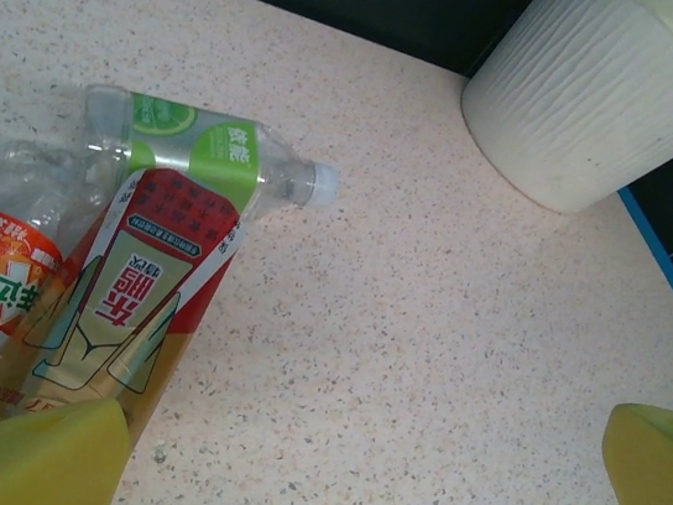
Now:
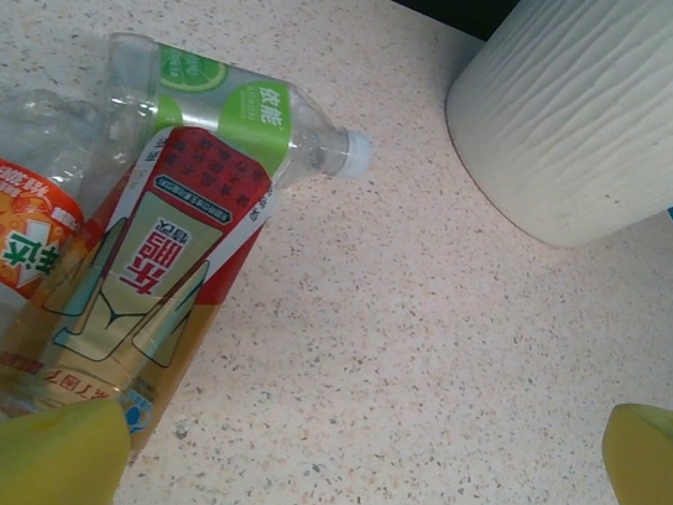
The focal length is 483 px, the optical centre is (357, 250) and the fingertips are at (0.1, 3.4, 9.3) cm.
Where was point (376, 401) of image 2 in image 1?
[350, 419]
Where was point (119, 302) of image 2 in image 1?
[95, 334]
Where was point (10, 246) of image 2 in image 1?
out of view
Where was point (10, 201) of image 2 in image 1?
out of view
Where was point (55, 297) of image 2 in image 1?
[34, 332]
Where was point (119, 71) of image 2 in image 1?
[94, 119]
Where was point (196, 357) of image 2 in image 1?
[172, 384]
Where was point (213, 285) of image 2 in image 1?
[185, 314]
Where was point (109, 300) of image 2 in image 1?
[85, 332]
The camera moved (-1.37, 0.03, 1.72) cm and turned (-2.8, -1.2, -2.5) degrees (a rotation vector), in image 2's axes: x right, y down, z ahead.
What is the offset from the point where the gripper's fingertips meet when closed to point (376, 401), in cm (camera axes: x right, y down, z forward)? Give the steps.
Match in image 1: (350, 419)
Lens distortion: small
Corrected for the turn = (350, 419) rotated by (2.8, 1.2, 2.5) degrees = (353, 393)
Disparity in x = 353 - 376 = -23 px
Pixels from centre = 353 - 357 = -4 px
Depth = (focal length * move right - pixels from centre * move ahead) / disparity = (483 * (-1.37) - (-4) * 1.72) / (-23) = (-661.71 - (-6.88)) / (-23) = -654.83 / (-23) = 28.5 cm
Right of the camera = (x - centre x) * depth / focal length = (376 - 357) * 28.5 / 483 = 1.1 cm
Down from the camera = (y - centre y) * depth / focal length = (401 - 250) * 28.5 / 483 = 8.9 cm
From the fingertips = (right, down, depth) - fingertips = (1.1, 8.9, 28.5) - (0.1, 3.4, 9.3) = (1.0, 5.5, 19.2) cm
Between the fingers? no
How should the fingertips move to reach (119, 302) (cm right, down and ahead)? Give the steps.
Match in image 1: (95, 334)
Lens distortion: small, but the point shifts too little to triangulate reliably
Depth by eye ≈ 17.4 cm
Right of the camera = (x - centre x) * depth / focal length = (119 - 357) * 17.4 / 483 = -8.6 cm
Down from the camera = (y - centre y) * depth / focal length = (302 - 250) * 17.4 / 483 = 1.9 cm
From the fingertips = (right, down, depth) - fingertips = (-8.6, 1.9, 17.4) - (0.1, 3.4, 9.3) = (-8.7, -1.5, 8.1) cm
Between the fingers? no
